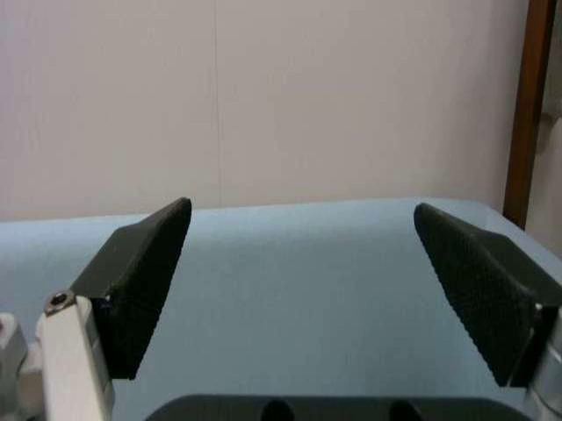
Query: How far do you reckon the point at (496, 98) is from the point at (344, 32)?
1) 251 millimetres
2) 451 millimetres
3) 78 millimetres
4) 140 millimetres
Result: 2
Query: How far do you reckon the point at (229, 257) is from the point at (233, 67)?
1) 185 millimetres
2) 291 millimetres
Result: 2
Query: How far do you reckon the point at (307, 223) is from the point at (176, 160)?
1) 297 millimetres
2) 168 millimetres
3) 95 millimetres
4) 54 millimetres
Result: 1
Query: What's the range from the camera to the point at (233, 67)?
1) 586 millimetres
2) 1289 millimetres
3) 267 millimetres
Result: 1
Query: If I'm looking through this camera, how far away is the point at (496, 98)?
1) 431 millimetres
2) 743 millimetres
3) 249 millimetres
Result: 2
